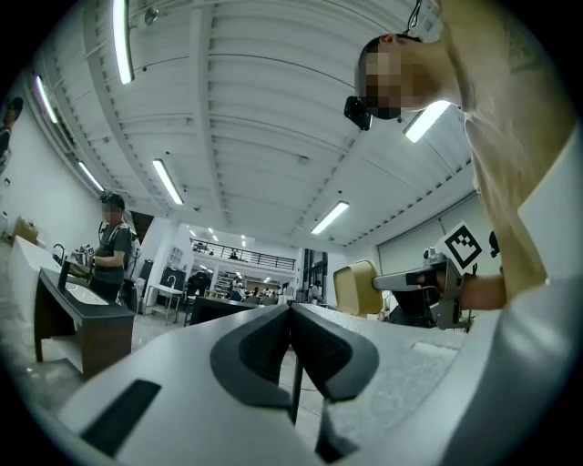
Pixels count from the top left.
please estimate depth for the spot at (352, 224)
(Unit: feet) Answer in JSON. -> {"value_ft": 12}
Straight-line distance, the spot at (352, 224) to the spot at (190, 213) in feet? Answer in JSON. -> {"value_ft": 16}
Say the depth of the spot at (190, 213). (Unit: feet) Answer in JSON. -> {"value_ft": 12}
